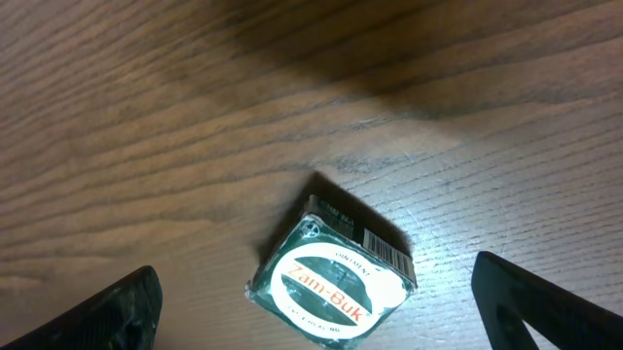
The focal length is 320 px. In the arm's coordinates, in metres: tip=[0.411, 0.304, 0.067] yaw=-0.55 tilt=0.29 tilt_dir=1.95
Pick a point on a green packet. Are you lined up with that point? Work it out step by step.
Green packet: at (334, 281)
Spot straight below the gripper: (336, 220)
Error right in the picture: about 0.001 m
Error up in the picture: about -0.029 m
Picture right, in the arm's axes = (cos(yaw), sin(yaw)) = (cos(-0.55), sin(-0.55)) = (0.853, -0.523)
Picture up, in the arm's axes = (-sin(yaw), cos(yaw)) = (0.523, 0.853)
Move = error right * picture right + error up * picture up = 0.001 * (0.853, -0.523) + (-0.029) * (0.523, 0.853) = (-0.014, -0.025) m
New position = tip + move = (0.411, 0.304) + (-0.014, -0.025) = (0.397, 0.279) m
Length of the move = sqrt((-0.014)^2 + (-0.025)^2) = 0.029 m
Lined up (within 0.02 m)? 0.029 >= 0.02, so no
